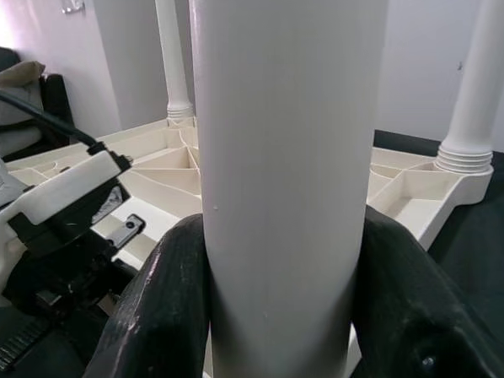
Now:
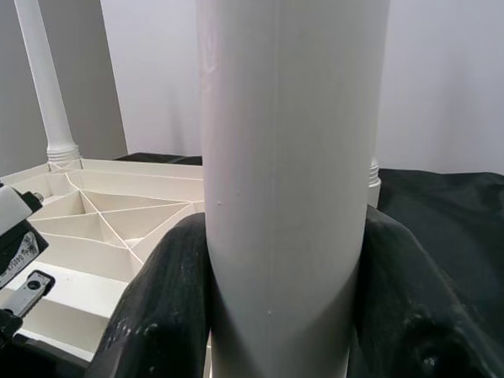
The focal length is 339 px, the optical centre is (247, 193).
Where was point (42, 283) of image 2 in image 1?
[136, 224]
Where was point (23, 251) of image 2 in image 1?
[111, 200]
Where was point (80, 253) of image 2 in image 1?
[177, 202]
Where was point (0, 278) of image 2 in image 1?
[93, 217]
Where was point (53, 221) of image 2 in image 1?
[162, 172]
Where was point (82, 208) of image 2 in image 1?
[187, 162]
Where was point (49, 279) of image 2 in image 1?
[141, 222]
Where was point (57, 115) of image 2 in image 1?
[177, 75]
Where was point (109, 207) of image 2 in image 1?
hidden
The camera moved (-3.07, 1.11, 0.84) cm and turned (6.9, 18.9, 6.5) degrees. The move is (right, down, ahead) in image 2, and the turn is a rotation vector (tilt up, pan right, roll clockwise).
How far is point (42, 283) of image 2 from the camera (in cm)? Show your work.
Same point in image 1: (136, 224)
Lens distortion: small
Corrected for the turn = (136, 224) rotated by (-6.9, -18.9, -6.5) degrees = (-5, 299)
Shift in x = -5 - 42 = -47 px
Pixels from centre = -5 - 247 = -252 px
Depth = (focal length × move right - pixels from centre × move ahead) / shift = (339 × (-3.07) - (-252) × 0.84) / (-47) = (-1040.73 - (-211.68)) / (-47) = -829.05 / (-47) = 17.6 cm
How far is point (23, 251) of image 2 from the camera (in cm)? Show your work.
Same point in image 1: (111, 200)
Lens distortion: small
Corrected for the turn = (111, 200) rotated by (-6.9, -18.9, -6.5) degrees = (-44, 274)
Shift in x = -44 - 23 = -67 px
Pixels from centre = -44 - 247 = -291 px
Depth = (focal length × move right - pixels from centre × move ahead) / shift = (339 × (-3.07) - (-291) × 0.84) / (-67) = (-1040.73 - (-244.44)) / (-67) = -796.29 / (-67) = 11.9 cm
